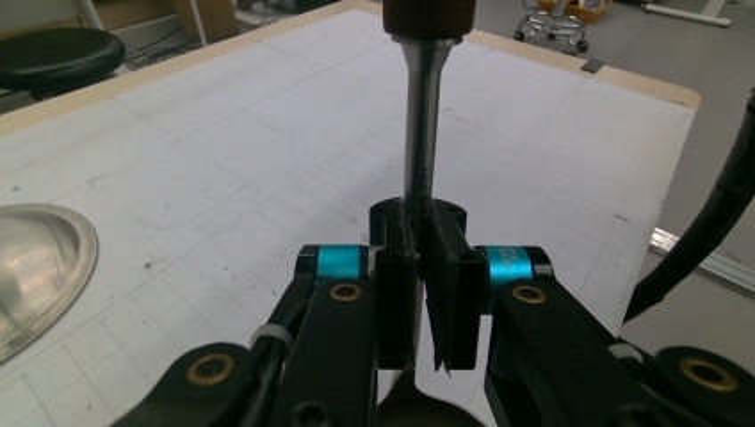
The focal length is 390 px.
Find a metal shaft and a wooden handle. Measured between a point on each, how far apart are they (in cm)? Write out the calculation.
Metal shaft: pixel (426, 52), depth: about 8.7 cm
Wooden handle: pixel (422, 20), depth: about 8.3 cm
Offset across the image: about 0.6 cm
Depth offset = 8.7 - 8.3 = 0.4 cm
Distance = sqrt(offset across the image^2 + depth offset^2) = sqrt(0.6^2 + 0.4^2) = 0.7 cm
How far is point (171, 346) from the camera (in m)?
0.215
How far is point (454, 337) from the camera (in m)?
0.079
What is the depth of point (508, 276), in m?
0.079
